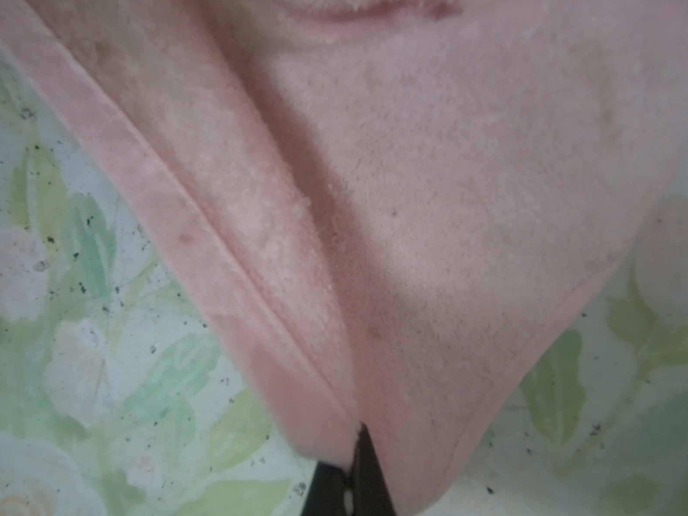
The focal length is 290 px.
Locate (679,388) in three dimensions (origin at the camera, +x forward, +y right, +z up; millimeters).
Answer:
(109, 130, -47)

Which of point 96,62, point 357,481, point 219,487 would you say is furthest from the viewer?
point 219,487

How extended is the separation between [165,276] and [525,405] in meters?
0.157

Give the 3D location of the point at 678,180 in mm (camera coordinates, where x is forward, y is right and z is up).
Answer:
(108, 124, 27)

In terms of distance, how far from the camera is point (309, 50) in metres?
0.109

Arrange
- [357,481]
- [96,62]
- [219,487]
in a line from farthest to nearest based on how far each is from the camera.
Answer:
[219,487]
[96,62]
[357,481]

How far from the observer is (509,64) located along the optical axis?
0.358 ft

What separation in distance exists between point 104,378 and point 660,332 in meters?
0.230

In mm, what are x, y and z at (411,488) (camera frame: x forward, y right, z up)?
(111, 27, -85)

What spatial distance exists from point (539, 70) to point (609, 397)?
120 mm

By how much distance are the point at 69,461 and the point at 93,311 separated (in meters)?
0.066

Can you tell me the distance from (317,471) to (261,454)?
0.220 feet

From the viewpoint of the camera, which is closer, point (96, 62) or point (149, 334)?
point (96, 62)

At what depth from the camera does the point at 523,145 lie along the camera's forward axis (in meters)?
0.110

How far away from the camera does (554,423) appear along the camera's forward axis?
0.113 meters

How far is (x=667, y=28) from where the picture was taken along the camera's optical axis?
0.346 ft

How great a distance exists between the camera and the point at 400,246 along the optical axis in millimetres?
111

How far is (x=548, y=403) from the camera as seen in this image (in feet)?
0.370

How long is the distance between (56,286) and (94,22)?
99mm

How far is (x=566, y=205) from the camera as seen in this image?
0.110m

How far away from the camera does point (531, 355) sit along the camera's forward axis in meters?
0.112

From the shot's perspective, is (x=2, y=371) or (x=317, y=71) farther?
(x=2, y=371)
